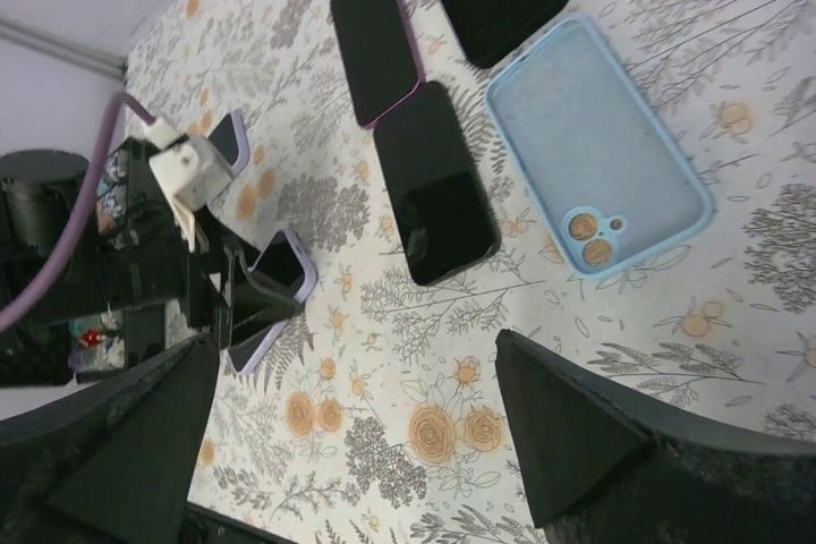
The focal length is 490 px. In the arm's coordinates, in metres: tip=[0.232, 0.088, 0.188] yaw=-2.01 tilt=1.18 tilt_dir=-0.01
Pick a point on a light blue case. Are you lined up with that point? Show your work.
Light blue case: pixel (622, 195)
Spot straight below the gripper: (588, 336)
Gap right in the image: about 0.023 m
Gap up in the image: about 0.077 m
Image right, in the arm's axes = (cos(yaw), sin(yaw)) = (cos(-2.01), sin(-2.01)) = (-0.425, -0.905)
Image up, in the arm's axes = (-sin(yaw), cos(yaw)) = (0.905, -0.425)
Move = gap right * image right + gap up * image up = 0.023 * (-0.425, -0.905) + 0.077 * (0.905, -0.425) = (0.060, -0.054) m
Target = tip + move = (0.232, 0.088) + (0.060, -0.054) = (0.292, 0.034) m
Length of the move = sqrt(0.060^2 + (-0.054)^2) = 0.081 m
Lined up (within 0.02 m)? 0.081 >= 0.02, so no
